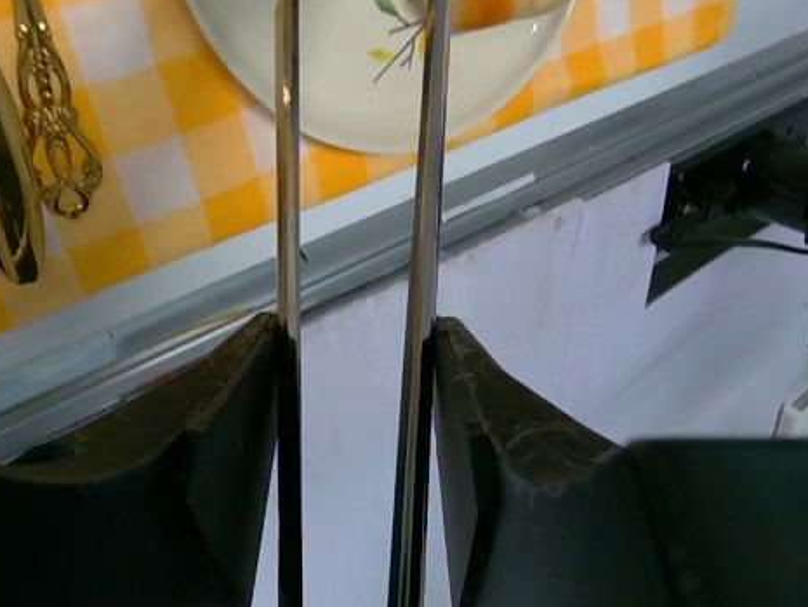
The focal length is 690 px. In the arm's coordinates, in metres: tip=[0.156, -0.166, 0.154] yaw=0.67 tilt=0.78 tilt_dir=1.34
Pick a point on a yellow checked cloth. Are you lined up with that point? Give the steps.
Yellow checked cloth: at (183, 141)
Where the gripper would land if it went straight down: (139, 174)
Offset right in the image ~ 0.017 m
Offset up in the image ~ 0.009 m
Image right, in the arm's axes = (cos(yaw), sin(yaw)) = (cos(0.67), sin(0.67)) = (0.784, 0.621)
Image up, in the arm's axes = (-sin(yaw), cos(yaw)) = (-0.621, 0.784)
Move = offset right * image right + offset up * image up = 0.017 * (0.784, 0.621) + 0.009 * (-0.621, 0.784) = (0.008, 0.018) m
New position = tip + move = (0.156, -0.166) + (0.008, 0.018) = (0.164, -0.148) m
Distance to move = sqrt(0.008**2 + 0.018**2) = 0.01970 m
Lined up (within 0.02 m)? 0.01970 < 0.02, so yes
